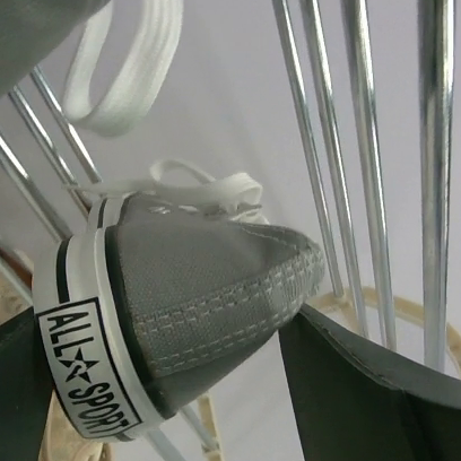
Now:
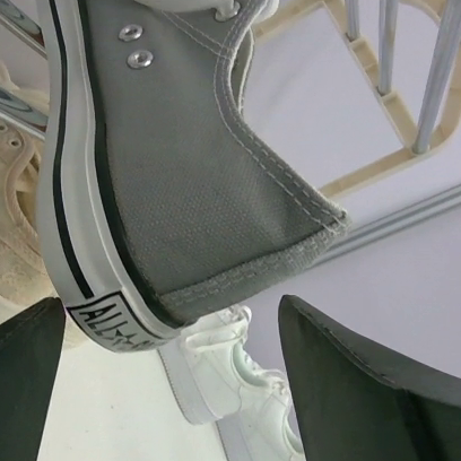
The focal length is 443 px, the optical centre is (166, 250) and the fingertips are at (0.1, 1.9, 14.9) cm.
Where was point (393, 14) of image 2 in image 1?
[390, 317]
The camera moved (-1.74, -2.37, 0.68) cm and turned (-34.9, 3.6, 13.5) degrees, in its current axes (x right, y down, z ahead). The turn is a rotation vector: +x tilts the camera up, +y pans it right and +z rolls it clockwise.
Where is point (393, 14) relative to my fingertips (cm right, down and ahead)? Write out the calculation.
Match in image 1: (390, 317)
Lens distortion: too large to triangulate
Depth by eye ≈ 26.3 cm
Right of the camera ≈ 13.7 cm
Down from the camera ≈ -14.2 cm
Offset = (right, down, depth) − fingertips = (13.7, -14.2, 26.3) − (0.1, 1.9, 14.9) = (13.6, -16.1, 11.4) cm
Between the fingers? no
